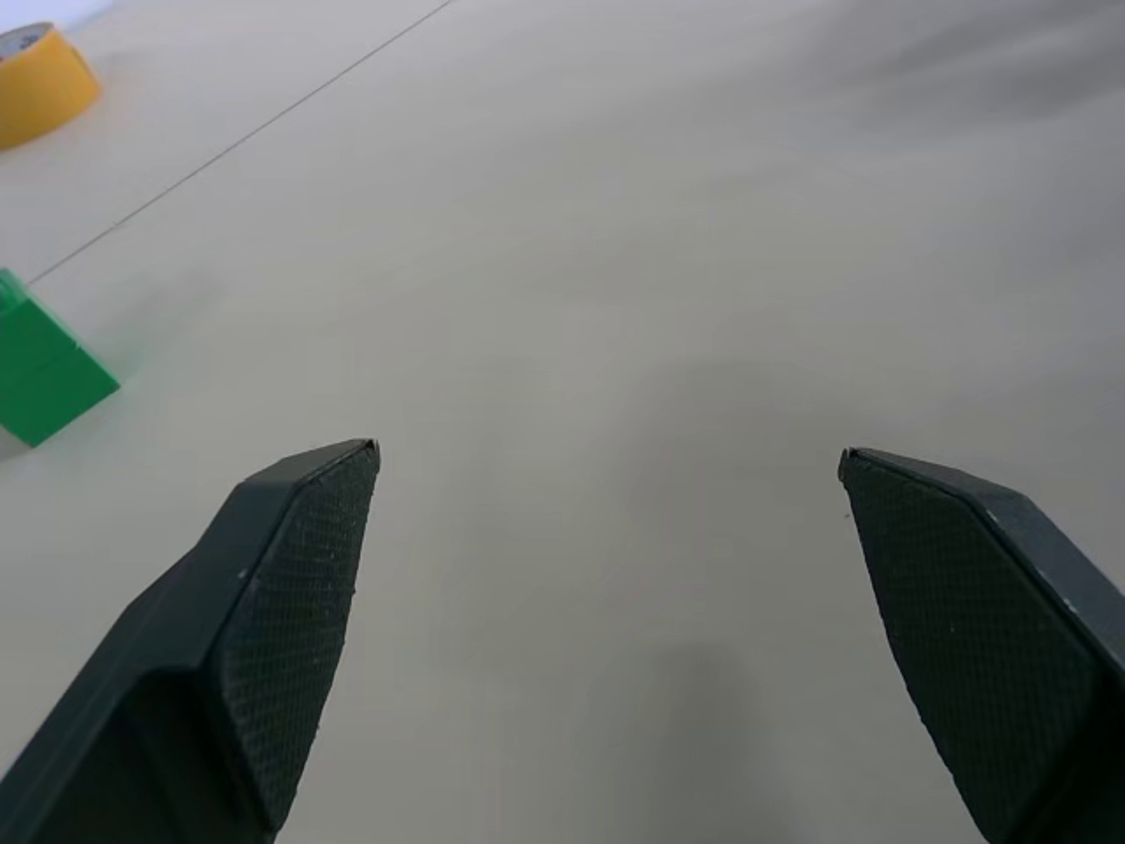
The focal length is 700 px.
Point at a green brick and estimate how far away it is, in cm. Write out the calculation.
Position in the image: (41, 403)
Edges: (37, 371), (70, 421)
Apparent size = √((70 − 37)² + (421 − 371)²) = 60 px
Physical size ≈ 1.9 cm
Distance = focal length × physical size / apparent size = 700 × 1.9 / 60 = 22.2 cm
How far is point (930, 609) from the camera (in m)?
0.078
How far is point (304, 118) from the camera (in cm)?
37.1
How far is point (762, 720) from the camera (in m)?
0.102
